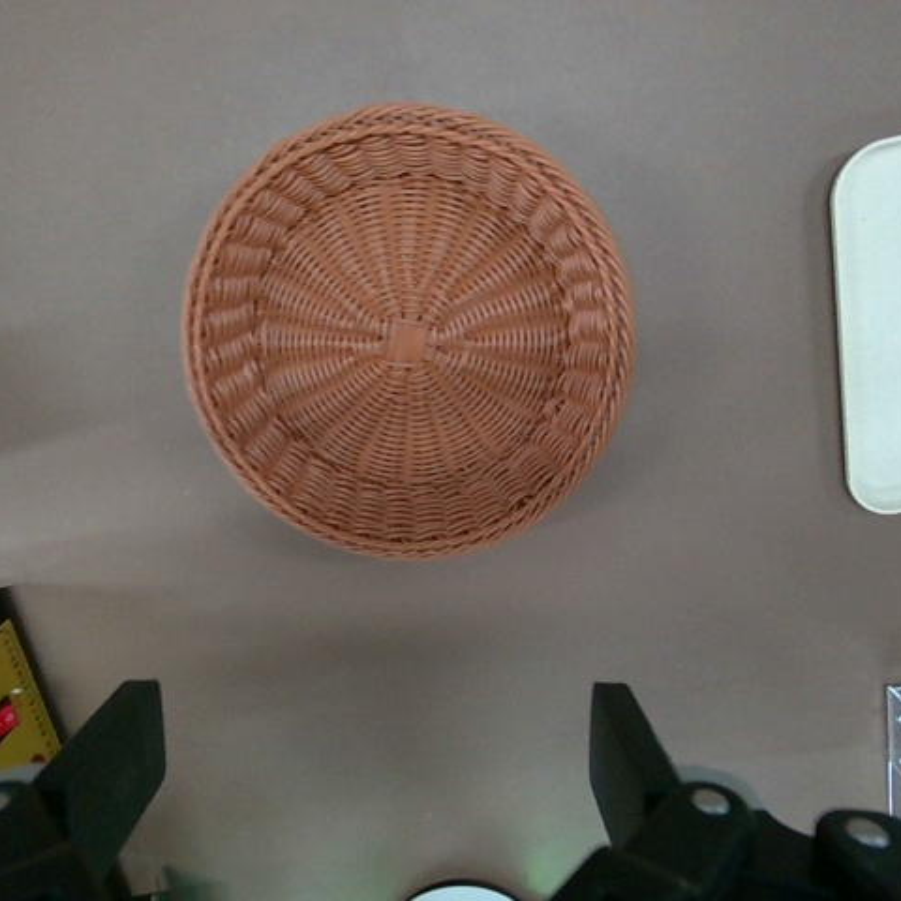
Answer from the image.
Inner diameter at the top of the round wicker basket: 10.8 inches
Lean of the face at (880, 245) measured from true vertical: 90°
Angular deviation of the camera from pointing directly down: 16°
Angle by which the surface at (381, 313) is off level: 1°
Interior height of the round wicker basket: 1.8 inches
